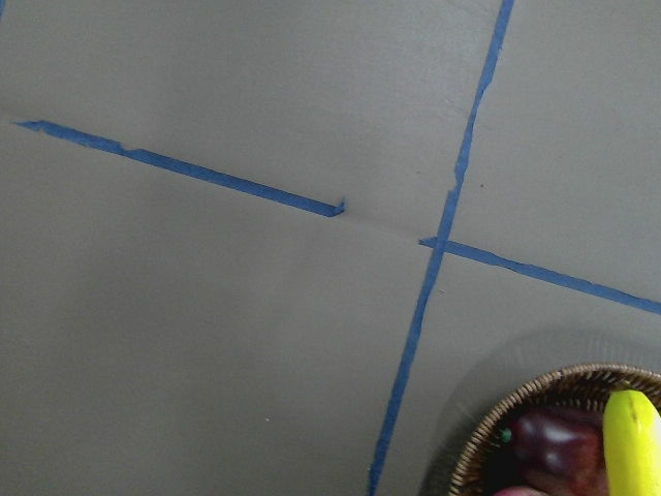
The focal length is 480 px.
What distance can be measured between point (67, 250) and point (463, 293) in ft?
1.036

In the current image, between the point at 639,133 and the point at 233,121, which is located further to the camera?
the point at 639,133

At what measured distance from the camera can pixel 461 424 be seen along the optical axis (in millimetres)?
386

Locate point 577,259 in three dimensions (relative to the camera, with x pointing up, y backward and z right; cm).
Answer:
(-1.1, -40.2, 20.7)

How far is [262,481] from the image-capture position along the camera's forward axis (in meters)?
0.372

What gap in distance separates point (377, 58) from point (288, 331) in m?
0.236

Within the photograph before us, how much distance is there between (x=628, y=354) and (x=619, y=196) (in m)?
0.134

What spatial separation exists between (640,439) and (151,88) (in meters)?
0.431

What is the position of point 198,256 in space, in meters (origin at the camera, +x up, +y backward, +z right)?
(-0.008, -0.378, -0.105)

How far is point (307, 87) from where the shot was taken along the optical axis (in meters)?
0.392

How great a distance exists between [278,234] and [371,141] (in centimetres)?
10.8

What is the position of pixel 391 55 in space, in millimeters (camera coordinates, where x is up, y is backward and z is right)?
(160, -399, 50)

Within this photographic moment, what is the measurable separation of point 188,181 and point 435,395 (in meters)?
0.262

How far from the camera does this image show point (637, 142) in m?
0.412

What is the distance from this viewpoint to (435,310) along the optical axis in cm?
39.0

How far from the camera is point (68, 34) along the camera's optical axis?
38.0cm

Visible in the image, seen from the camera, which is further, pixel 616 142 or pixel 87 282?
pixel 616 142

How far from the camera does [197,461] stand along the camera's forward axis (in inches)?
14.54

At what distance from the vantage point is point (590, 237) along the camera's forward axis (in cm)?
40.3

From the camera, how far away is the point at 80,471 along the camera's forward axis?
0.362 meters
